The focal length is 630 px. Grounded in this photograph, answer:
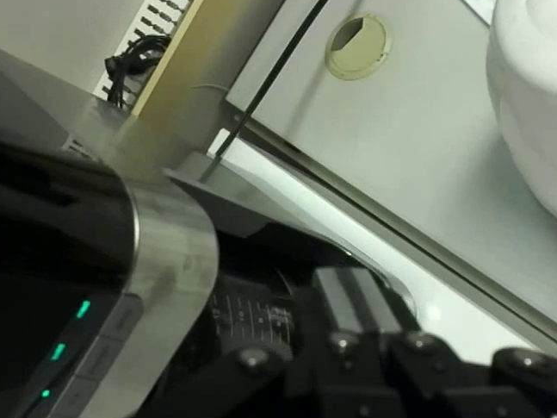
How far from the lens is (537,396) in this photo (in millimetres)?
117

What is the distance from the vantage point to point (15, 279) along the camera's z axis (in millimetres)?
161

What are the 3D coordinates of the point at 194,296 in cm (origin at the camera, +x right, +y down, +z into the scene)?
(-3.0, 3.1, 22.3)

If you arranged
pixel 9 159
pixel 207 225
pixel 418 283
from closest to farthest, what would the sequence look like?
pixel 9 159 → pixel 207 225 → pixel 418 283

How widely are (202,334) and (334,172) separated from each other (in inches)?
14.84

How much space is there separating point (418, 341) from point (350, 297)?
2.8cm

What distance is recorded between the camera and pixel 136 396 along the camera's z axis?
0.223 m

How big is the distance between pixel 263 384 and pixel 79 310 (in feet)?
0.300

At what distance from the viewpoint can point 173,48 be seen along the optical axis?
1.973 feet

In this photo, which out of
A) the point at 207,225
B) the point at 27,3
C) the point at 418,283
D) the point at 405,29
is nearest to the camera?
the point at 207,225

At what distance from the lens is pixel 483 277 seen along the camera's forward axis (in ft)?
1.839

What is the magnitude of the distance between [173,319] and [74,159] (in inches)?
2.59

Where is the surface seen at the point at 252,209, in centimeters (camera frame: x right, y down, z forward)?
(-1.5, 0.1, 35.1)

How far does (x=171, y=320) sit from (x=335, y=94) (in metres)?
0.499

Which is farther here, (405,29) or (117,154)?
(405,29)

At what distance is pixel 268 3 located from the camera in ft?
2.348

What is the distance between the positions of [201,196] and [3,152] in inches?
5.74

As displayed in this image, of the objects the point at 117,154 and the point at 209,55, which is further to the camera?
the point at 209,55

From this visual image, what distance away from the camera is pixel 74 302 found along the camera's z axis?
180mm

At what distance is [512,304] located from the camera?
541mm

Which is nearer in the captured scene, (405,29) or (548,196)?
(548,196)

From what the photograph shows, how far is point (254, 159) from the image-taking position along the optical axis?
547 millimetres

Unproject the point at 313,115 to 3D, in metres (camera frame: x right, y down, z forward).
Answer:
(0.037, -0.100, 0.687)
